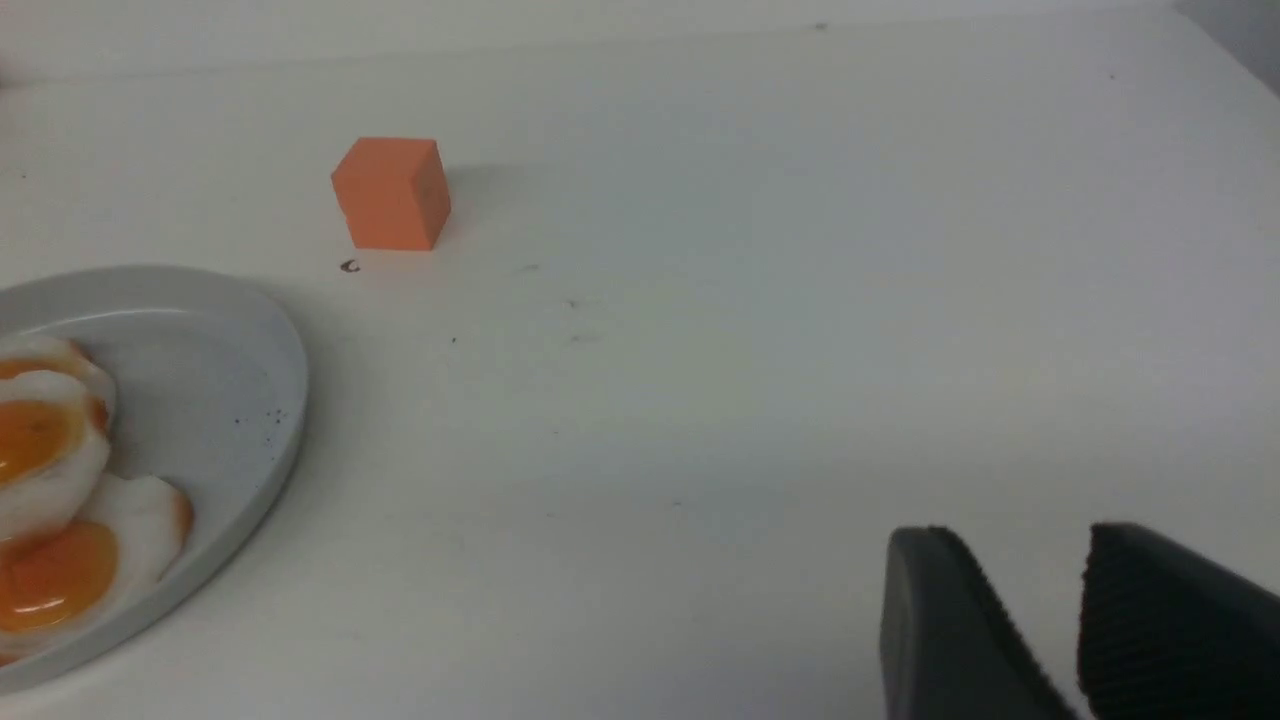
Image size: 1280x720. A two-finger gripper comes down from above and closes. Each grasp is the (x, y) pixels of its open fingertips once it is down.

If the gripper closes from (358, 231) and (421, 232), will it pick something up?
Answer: No

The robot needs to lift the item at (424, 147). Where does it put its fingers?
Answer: [[307, 253], [479, 169]]

